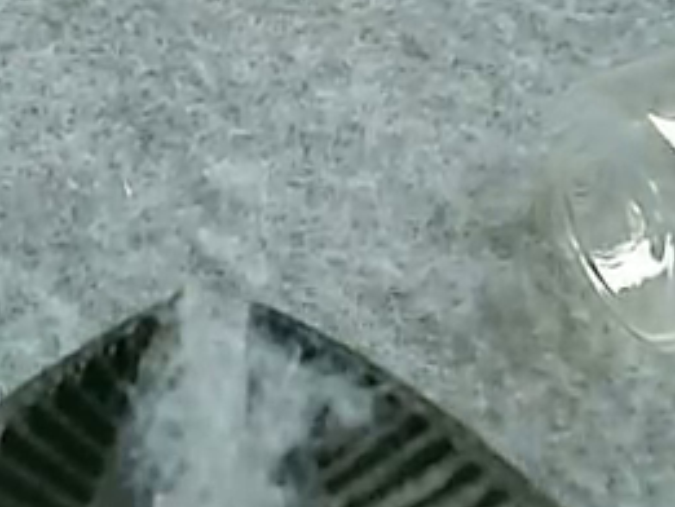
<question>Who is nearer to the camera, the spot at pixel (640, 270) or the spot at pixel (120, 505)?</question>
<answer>The spot at pixel (120, 505) is nearer.</answer>
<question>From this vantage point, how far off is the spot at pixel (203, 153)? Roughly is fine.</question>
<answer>It's about 19 cm away.</answer>
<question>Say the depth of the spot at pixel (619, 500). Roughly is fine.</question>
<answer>18 cm from the camera.</answer>
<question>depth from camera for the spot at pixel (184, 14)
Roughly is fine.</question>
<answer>It's roughly 20 cm from the lens.</answer>
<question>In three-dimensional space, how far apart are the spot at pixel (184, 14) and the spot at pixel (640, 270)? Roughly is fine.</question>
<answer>It's about 9 cm.</answer>
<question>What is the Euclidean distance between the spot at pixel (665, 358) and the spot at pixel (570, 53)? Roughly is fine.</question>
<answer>The distance is about 5 cm.</answer>
